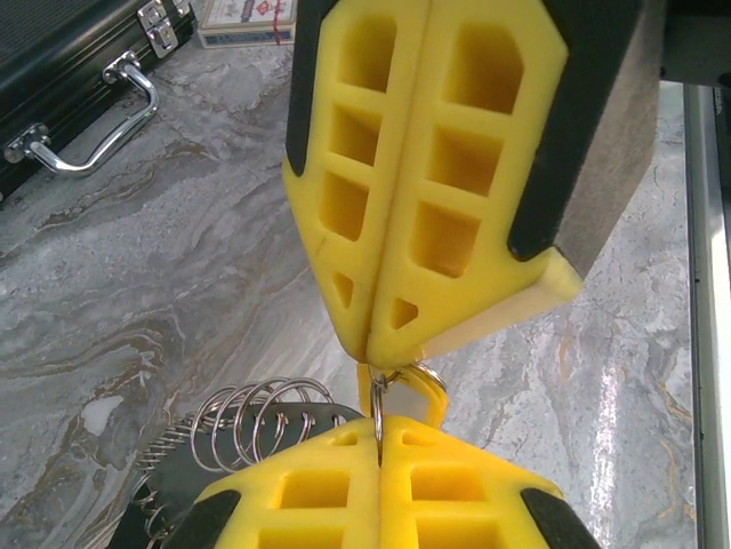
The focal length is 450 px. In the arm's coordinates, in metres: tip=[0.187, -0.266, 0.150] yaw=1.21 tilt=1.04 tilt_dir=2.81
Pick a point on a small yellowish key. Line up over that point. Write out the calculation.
Small yellowish key: at (433, 388)
Where the gripper would land: (394, 514)
Offset right in the image ≈ 0.012 m
Offset up in the image ≈ 0.012 m
Image right, in the arm's axes = (cos(yaw), sin(yaw)) = (cos(1.21), sin(1.21)) = (0.353, 0.936)
Image up, in the arm's axes = (-sin(yaw), cos(yaw)) = (-0.936, 0.353)
Move = offset right · image right + offset up · image up = 0.012 · (0.353, 0.936) + 0.012 · (-0.936, 0.353) = (-0.007, 0.015) m
Target = tip + move = (0.187, -0.266) + (-0.007, 0.015) = (0.180, -0.251) m
Distance to move = √((-0.007)² + 0.015²) = 0.017 m
Already lined up (within 0.02 m)? 0.017 < 0.02, so yes
